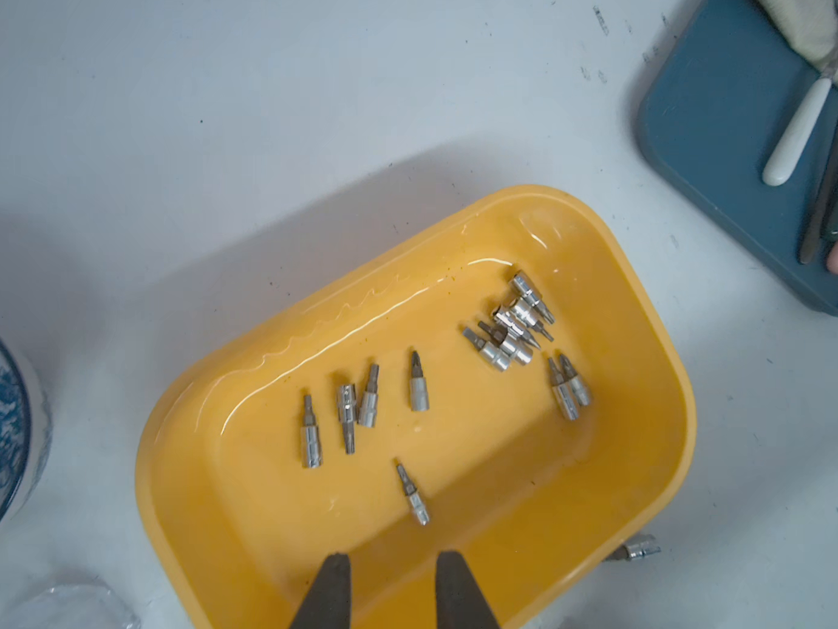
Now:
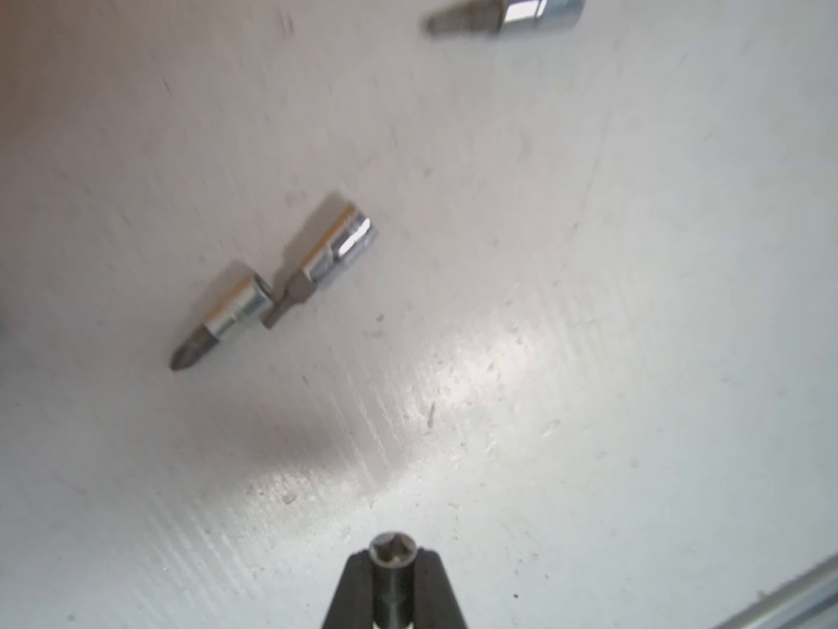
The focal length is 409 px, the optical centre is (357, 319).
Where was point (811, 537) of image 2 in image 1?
out of view
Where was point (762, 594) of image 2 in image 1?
out of view
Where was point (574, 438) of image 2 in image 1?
out of view
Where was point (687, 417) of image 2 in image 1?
out of view
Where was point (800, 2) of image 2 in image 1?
[723, 517]
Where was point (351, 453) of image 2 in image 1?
out of view
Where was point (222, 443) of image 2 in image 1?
out of view
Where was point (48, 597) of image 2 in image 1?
out of view
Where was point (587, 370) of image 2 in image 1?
out of view
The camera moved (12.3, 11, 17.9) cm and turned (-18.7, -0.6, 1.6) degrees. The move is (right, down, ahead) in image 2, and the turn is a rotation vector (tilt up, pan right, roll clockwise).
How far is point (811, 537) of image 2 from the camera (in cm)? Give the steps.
Match in image 1: out of view, so can't triangulate
Depth: about 16.1 cm
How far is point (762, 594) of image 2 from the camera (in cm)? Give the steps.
Match in image 1: out of view, so can't triangulate
Depth: about 16.4 cm
